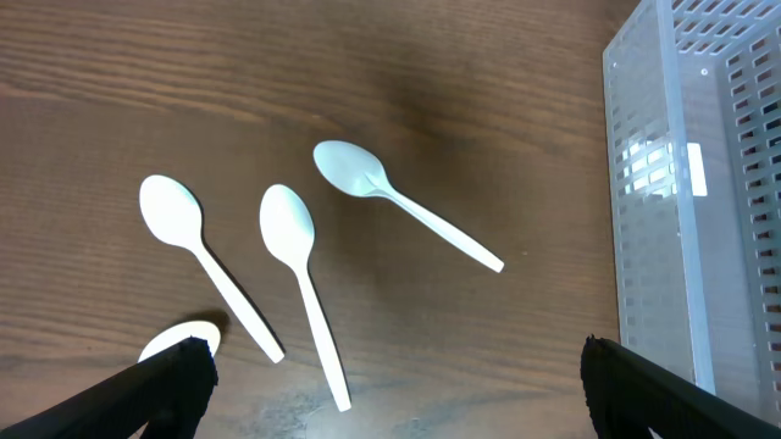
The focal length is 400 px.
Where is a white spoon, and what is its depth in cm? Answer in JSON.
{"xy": [286, 220], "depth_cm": 29.3}
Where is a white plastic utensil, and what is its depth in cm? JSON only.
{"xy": [172, 214], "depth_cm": 29.0}
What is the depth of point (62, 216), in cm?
28.7
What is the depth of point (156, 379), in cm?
7.5
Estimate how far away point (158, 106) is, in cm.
30.8
